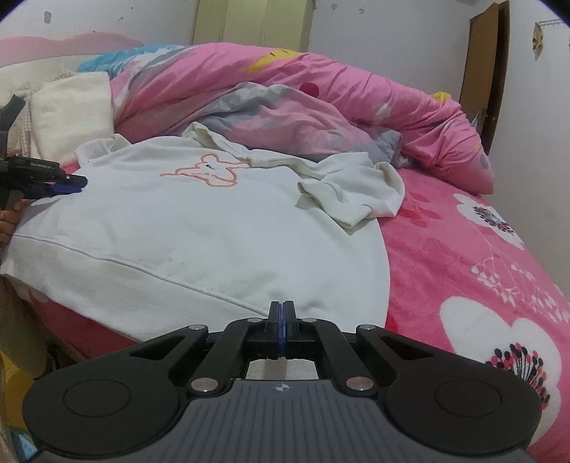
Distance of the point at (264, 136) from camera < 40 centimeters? No
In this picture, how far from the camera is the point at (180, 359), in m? Estimated at 0.067 meters.
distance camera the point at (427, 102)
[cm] It's 61.3 centimeters away.
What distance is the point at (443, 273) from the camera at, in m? Around 0.261 meters.
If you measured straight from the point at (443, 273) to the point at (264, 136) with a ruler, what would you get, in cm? Just about 44.8 centimeters.
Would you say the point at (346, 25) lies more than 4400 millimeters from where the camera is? No
